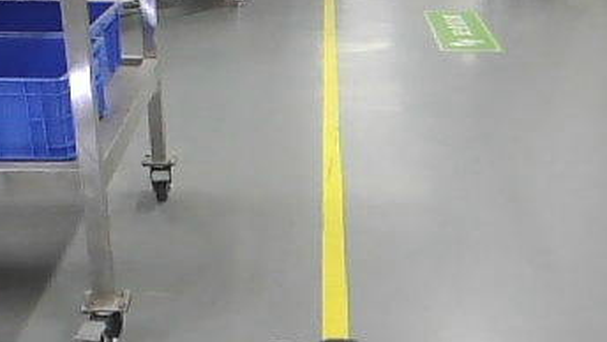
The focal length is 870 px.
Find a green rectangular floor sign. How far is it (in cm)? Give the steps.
Location: (461, 30)
Edges: (431, 31), (491, 31)
Apparent span = 491 - 431 = 60 px
Real span: about 28.5 cm
Distance from the camera = focal length * real span / apparent span = 870 * 28.5 / 60 = 413.2 cm
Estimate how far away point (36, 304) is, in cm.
194.0
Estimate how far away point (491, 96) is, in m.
3.296
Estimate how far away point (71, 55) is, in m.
1.538
